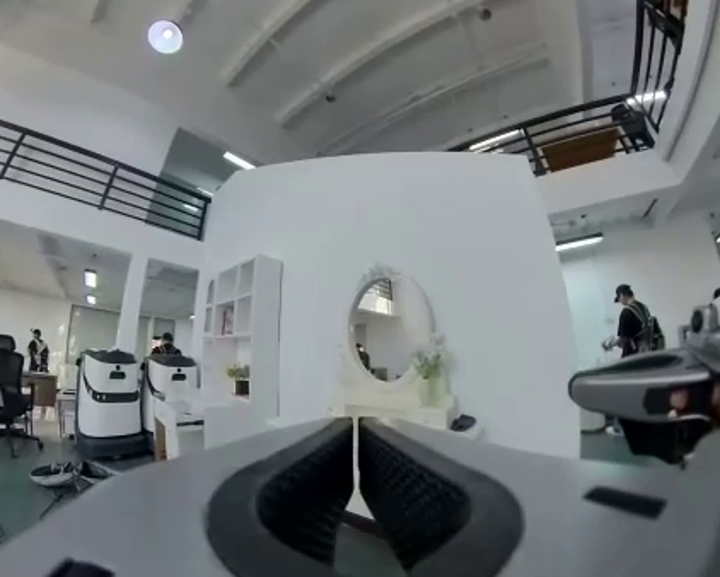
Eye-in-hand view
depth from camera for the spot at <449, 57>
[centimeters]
353.1 cm
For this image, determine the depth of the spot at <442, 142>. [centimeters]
546.0 cm
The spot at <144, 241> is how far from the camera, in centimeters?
281.0 cm
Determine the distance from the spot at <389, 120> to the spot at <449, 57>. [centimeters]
171.5 cm
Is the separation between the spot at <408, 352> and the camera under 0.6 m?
no
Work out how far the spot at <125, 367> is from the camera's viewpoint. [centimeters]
189.7 cm
